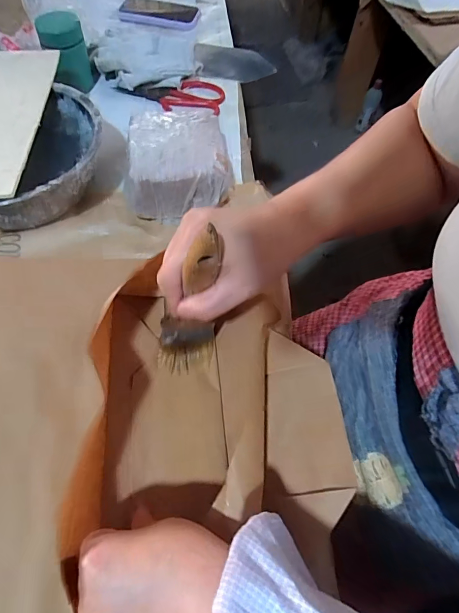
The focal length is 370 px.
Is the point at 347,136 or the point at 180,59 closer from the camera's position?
the point at 180,59

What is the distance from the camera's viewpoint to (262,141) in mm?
1593

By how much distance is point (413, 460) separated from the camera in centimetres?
29.2

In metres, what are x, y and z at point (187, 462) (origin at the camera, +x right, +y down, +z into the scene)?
(-0.035, 0.125, 0.301)

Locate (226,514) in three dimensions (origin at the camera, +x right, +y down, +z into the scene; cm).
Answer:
(-0.3, 13.3, 24.3)

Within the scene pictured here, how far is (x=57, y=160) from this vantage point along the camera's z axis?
42.2 centimetres

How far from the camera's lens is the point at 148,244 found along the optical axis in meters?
0.426

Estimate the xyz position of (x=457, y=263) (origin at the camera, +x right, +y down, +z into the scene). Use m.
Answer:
(0.137, -0.026, 0.236)

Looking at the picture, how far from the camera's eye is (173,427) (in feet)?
1.030

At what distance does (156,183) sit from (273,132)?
4.559 feet

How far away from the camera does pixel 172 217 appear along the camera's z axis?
0.441 meters

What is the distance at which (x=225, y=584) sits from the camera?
0.561 ft

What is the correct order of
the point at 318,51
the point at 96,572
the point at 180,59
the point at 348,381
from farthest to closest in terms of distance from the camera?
the point at 318,51 → the point at 180,59 → the point at 348,381 → the point at 96,572

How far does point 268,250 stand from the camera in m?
0.259

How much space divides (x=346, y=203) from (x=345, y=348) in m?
0.159

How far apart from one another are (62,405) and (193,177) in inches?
10.43

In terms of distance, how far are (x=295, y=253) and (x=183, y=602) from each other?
0.214m

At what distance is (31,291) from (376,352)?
32.8 centimetres

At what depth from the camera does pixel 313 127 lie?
5.422 ft

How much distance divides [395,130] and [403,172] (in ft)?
0.137

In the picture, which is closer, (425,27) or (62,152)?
(62,152)

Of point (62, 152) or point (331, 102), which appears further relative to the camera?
point (331, 102)

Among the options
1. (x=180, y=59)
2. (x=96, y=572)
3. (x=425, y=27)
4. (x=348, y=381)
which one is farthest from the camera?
(x=425, y=27)
